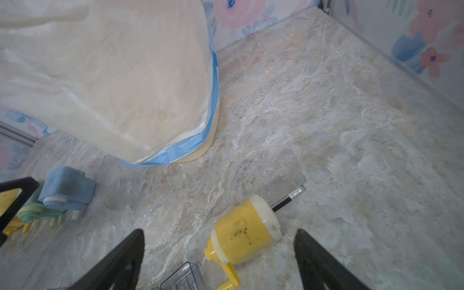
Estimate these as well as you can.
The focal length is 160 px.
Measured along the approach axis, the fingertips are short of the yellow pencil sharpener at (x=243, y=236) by 1.9 inches.
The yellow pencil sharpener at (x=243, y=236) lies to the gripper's right.
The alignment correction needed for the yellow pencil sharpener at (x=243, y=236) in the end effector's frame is 0.8 inches to the right and 2.5 inches down.
